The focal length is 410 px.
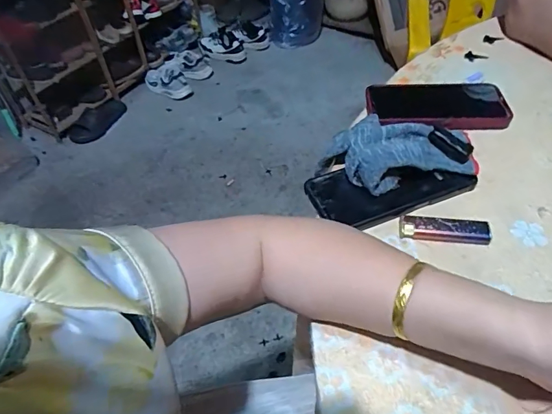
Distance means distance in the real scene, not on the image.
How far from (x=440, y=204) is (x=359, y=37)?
2.304 m

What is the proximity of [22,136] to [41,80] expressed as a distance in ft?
1.170

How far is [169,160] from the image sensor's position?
6.084 feet

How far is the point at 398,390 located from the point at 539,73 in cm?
47.6

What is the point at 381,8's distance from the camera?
234.6cm

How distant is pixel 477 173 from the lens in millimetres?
416

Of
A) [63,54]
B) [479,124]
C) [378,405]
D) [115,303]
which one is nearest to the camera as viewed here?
[115,303]

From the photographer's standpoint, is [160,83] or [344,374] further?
[160,83]

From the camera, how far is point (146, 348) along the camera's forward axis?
0.229 metres

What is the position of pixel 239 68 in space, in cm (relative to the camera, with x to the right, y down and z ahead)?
(-19.5, -73.7, 220.5)

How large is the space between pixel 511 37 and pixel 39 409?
711mm

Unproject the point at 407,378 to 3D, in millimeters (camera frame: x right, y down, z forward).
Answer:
(98, 127, 308)

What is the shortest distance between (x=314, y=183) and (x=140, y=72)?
1.920 metres

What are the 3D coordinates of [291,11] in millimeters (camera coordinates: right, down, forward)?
(87, -1065, 2256)

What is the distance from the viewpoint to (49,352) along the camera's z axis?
0.650ft

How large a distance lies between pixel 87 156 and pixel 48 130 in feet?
0.675

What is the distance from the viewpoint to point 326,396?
303 mm

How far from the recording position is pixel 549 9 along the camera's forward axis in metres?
0.555

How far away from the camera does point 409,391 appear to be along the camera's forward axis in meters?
0.302

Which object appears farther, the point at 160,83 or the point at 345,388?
the point at 160,83

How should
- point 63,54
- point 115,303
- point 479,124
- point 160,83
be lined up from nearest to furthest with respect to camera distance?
point 115,303 → point 479,124 → point 63,54 → point 160,83

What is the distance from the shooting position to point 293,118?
189.9 cm

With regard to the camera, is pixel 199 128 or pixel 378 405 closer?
pixel 378 405
